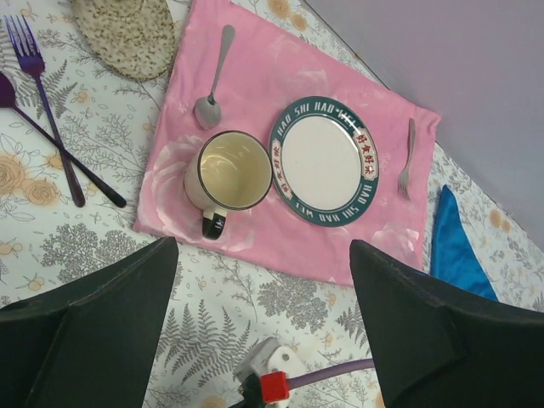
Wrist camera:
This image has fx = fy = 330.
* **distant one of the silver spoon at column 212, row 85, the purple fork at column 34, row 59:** The silver spoon
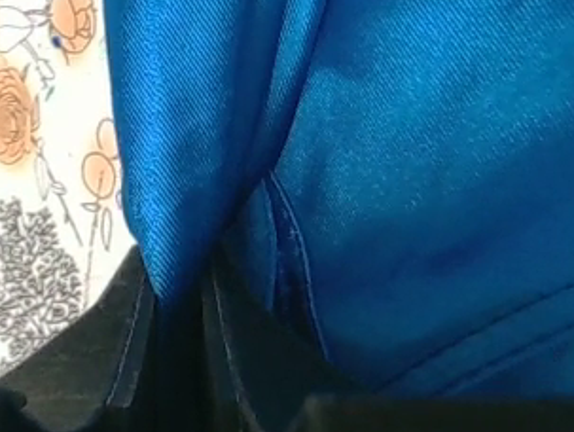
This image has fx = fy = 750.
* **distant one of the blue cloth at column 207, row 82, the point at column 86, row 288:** The point at column 86, row 288
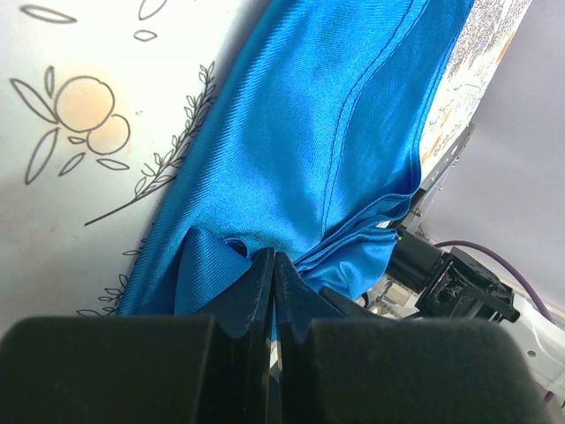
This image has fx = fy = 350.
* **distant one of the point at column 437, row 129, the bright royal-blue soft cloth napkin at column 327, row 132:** The point at column 437, row 129
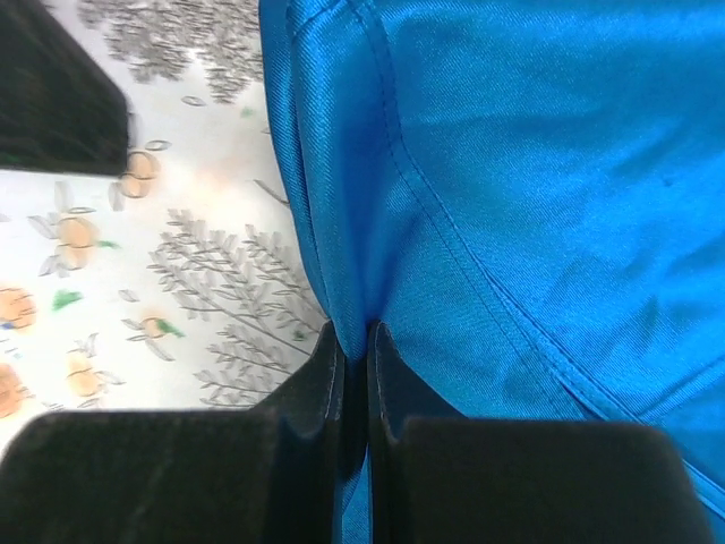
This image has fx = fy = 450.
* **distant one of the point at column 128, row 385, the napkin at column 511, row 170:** The point at column 128, row 385
